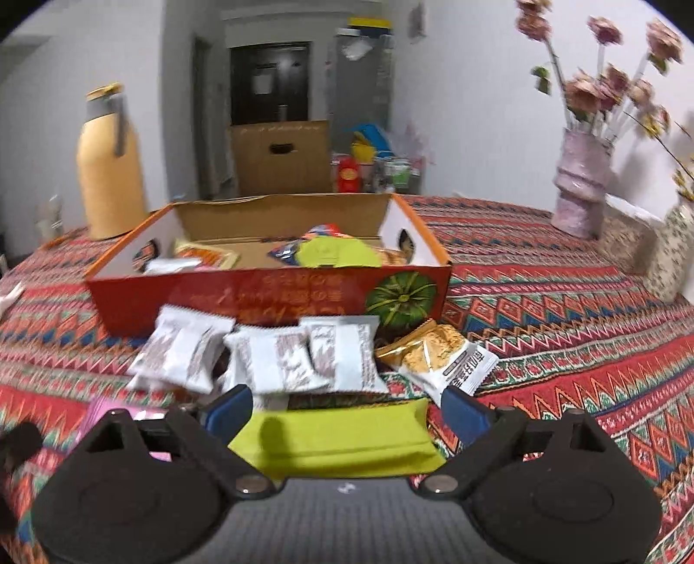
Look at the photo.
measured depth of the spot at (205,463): 2.4 in
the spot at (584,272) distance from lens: 16.6 in
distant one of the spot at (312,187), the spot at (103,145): the spot at (312,187)
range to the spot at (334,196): 16.6 in
